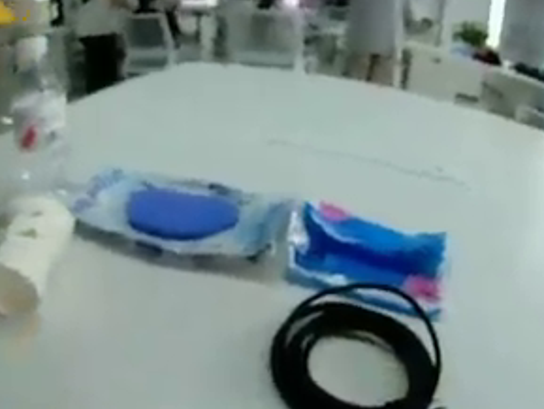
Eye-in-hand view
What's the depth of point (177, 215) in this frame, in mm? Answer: About 350 mm.
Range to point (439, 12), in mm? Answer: About 4850 mm.
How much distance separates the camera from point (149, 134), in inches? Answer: About 22.5 in.
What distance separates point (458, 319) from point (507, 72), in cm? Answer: About 333.4 cm.
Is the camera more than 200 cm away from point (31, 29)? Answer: Yep.
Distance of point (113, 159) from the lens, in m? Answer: About 0.488 m.
